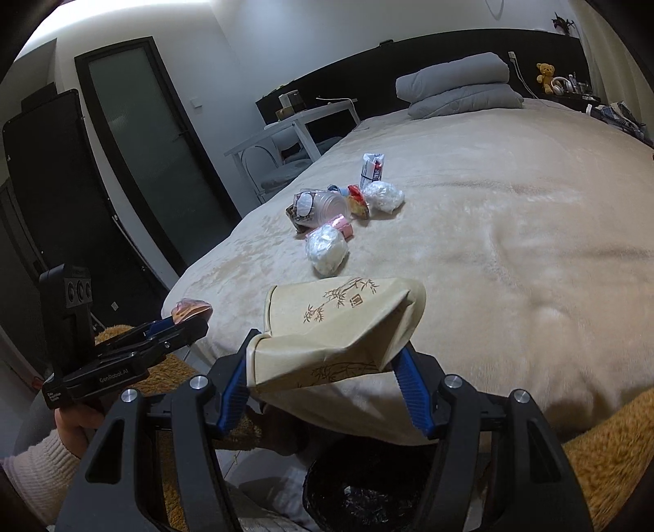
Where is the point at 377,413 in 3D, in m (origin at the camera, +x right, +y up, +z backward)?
(0.051, -0.135, -0.207)

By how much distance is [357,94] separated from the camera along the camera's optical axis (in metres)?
1.64

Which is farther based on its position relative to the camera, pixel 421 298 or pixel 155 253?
pixel 155 253

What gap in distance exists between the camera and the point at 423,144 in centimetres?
61.9

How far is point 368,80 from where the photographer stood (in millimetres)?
1521

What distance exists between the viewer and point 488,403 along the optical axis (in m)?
0.06

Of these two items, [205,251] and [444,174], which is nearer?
[444,174]

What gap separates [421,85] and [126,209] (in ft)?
5.93

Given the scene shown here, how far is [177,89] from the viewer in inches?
50.15

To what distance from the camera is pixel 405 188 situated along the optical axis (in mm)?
409

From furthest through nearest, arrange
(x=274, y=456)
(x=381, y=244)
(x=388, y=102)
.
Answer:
(x=388, y=102) > (x=274, y=456) > (x=381, y=244)

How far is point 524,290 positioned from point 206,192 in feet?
6.21

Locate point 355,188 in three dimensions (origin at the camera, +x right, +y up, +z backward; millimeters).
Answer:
(47, 122, -356)

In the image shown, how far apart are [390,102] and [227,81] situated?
4.776ft

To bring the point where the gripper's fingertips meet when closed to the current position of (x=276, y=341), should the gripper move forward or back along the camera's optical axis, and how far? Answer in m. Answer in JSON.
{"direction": "back", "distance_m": 0.031}

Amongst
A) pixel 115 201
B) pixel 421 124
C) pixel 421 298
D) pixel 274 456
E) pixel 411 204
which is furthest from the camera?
pixel 115 201

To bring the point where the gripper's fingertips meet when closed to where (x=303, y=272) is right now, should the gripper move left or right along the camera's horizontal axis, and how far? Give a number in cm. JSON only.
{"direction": "left", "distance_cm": 2.8}

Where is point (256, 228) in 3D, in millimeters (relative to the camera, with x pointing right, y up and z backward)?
(-155, 99, -556)

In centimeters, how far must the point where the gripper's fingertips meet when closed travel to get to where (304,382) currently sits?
3.5

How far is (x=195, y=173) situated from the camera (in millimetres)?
1547

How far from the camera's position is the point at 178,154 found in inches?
55.30

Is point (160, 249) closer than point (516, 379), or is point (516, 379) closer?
point (516, 379)

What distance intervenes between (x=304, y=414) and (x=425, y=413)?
0.28m

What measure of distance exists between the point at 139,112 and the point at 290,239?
1690 mm

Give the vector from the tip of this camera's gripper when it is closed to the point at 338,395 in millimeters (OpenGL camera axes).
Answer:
(13, -82, -91)

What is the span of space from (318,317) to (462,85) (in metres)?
1.45

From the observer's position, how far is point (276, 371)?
0.09 m
